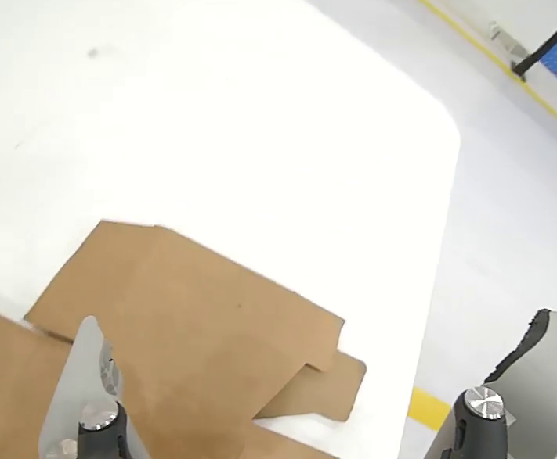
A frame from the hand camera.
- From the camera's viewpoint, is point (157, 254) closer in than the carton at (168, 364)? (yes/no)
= no
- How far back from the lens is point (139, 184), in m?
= 0.240
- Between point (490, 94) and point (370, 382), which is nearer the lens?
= point (370, 382)
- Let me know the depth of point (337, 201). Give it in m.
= 0.293
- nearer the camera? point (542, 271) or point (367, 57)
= point (367, 57)
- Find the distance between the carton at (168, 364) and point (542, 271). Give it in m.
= 1.836
